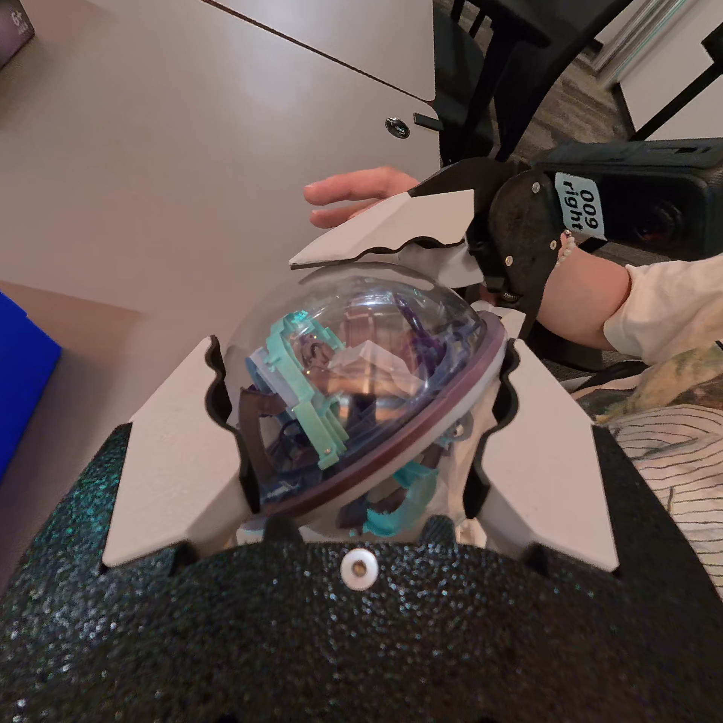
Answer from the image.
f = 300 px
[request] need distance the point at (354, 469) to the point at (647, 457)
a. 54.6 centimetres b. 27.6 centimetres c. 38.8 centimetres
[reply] b
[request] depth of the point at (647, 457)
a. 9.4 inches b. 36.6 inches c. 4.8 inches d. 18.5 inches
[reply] a
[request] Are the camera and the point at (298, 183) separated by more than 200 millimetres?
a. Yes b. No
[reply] a
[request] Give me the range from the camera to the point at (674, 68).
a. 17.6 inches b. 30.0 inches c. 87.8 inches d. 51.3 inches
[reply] c
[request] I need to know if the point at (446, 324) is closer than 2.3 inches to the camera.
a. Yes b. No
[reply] b
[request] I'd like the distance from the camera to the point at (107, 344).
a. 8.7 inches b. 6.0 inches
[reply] a
